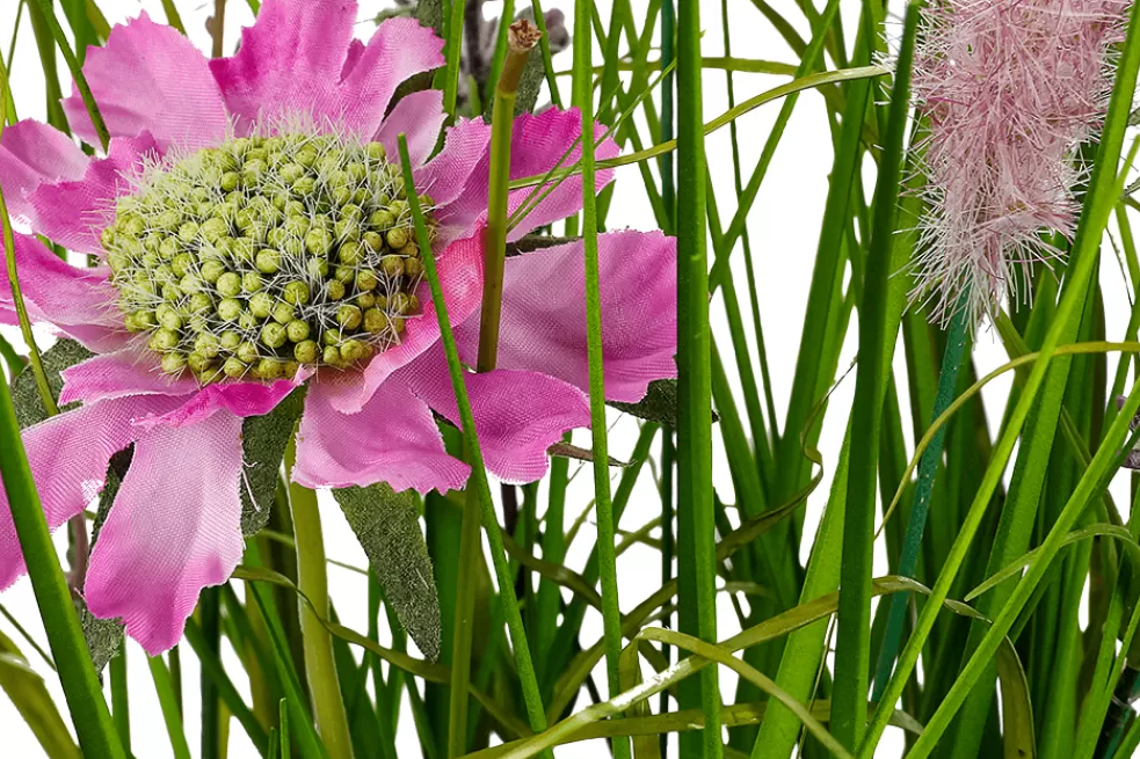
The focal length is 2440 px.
Operator: The green flower center less wide than 3.9 inches? Yes or no?
Robot: yes
Operator: How much distance separates the camera from the blade of grass bending seen at x=1054, y=337? Roughly is fine. Answer in a sentence.
Robot: Looking through the camera, the blade of grass bending seen at x=1054, y=337 is about 11 inches away.
Operator: Calculate the distance from the blade of grass bending seen at x=1054, y=337 to the green flower center seen at x=267, y=256. Roughly is fine. Answer in a sentence.
Robot: The distance from the blade of grass bending seen at x=1054, y=337 to the green flower center seen at x=267, y=256 is 4 inches.
